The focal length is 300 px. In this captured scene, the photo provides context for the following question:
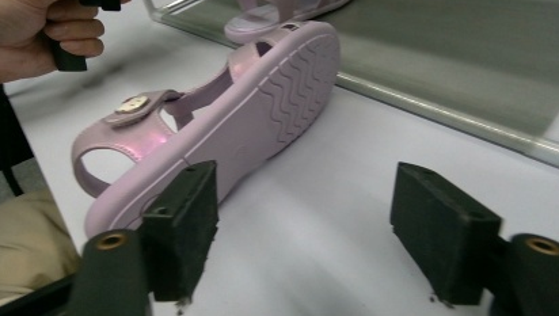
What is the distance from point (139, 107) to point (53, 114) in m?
0.208

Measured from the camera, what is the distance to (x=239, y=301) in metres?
0.135

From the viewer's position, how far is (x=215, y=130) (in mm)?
137

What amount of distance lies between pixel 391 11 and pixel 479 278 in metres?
0.297

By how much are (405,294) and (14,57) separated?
1.190 feet

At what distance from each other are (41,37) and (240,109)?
0.266 m

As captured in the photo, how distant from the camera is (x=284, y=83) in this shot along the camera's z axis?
15.4cm

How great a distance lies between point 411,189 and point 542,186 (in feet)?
0.346

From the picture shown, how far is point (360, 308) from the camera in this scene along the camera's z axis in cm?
12.5

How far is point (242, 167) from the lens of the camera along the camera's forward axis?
0.164 m

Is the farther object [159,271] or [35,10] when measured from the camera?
[35,10]

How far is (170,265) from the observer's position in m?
0.068

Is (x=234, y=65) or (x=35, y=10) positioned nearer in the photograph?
(x=234, y=65)

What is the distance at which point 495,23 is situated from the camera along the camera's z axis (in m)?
0.251

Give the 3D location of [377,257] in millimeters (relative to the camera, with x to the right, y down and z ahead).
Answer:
(46, 47, 138)

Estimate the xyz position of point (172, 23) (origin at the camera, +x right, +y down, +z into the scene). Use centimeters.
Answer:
(-13.7, -17.3, 37.7)

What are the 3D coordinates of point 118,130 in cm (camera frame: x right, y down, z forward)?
(-7.6, -1.3, 13.8)

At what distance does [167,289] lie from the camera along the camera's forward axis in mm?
71

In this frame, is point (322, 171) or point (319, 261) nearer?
point (319, 261)

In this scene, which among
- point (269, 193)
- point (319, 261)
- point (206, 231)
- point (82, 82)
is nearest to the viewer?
point (206, 231)

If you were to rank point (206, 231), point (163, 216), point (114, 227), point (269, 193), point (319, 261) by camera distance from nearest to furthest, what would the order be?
point (163, 216), point (206, 231), point (114, 227), point (319, 261), point (269, 193)

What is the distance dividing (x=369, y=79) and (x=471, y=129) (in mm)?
81

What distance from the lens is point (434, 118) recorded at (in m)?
0.189
